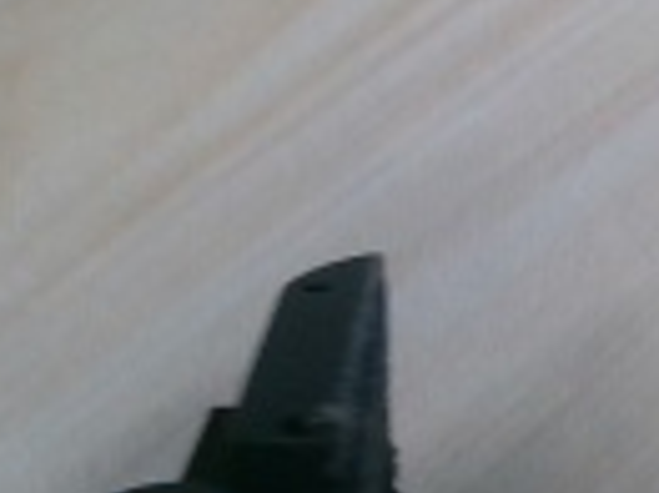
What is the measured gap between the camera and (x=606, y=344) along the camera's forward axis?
138mm

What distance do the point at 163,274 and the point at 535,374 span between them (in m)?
0.05

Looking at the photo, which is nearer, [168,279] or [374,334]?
[374,334]

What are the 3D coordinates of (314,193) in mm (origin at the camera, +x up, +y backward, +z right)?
(7, -152, -2)

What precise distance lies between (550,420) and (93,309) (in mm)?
60

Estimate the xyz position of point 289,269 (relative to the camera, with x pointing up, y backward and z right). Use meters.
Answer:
(-0.003, -0.146, -0.005)

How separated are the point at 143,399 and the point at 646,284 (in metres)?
0.07

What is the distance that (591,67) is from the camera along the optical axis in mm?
159

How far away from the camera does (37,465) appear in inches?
5.33

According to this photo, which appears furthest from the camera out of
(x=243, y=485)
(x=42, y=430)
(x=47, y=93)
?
(x=47, y=93)

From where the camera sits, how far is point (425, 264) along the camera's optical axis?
14.5 centimetres

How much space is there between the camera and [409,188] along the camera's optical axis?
0.495 ft

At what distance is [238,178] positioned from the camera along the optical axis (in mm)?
154

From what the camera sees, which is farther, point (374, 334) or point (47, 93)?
point (47, 93)

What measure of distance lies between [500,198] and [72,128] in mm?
61

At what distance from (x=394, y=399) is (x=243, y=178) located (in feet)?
0.13

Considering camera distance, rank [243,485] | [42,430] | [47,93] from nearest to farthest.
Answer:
[243,485], [42,430], [47,93]

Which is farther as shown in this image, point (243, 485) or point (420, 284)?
point (420, 284)

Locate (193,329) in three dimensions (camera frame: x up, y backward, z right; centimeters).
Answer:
(-1.1, -14.3, -1.7)

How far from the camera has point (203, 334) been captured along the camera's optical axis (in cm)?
14.2

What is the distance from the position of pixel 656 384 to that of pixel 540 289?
0.77 inches

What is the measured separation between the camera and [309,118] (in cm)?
15.8

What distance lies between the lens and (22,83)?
164 millimetres
